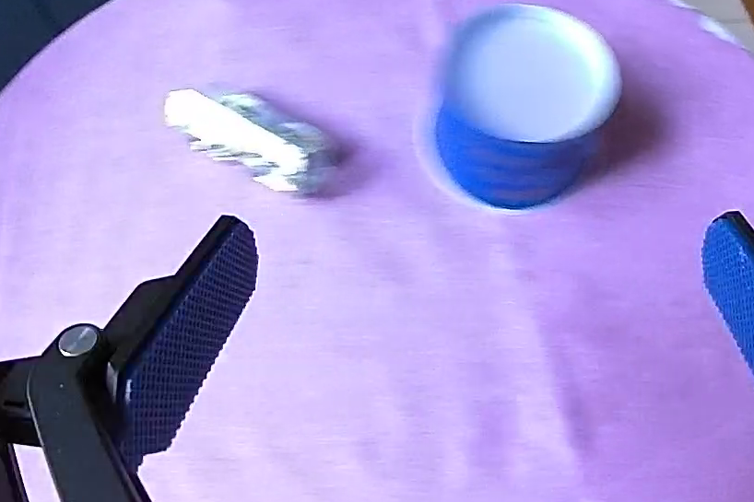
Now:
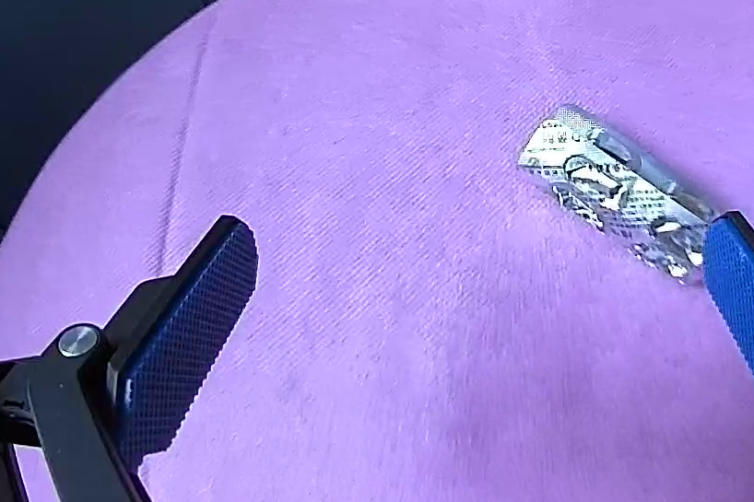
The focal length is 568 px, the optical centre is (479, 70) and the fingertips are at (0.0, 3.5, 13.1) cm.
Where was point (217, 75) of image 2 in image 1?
[26, 115]
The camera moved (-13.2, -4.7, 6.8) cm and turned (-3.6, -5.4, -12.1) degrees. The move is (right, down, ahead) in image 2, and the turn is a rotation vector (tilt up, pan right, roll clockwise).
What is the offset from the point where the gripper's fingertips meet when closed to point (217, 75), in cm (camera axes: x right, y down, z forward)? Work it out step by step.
Match in image 1: (26, 115)
Lens distortion: too large to triangulate
Depth ≈ 20.4 cm
Right of the camera ≈ -10.1 cm
Down from the camera ≈ 0.2 cm
From the fingertips = (right, down, depth) - fingertips = (-10.1, 0.2, 20.4) - (0.0, 3.5, 13.1) = (-10.1, -3.3, 7.3) cm
Would closing now pinch that exact spot? no
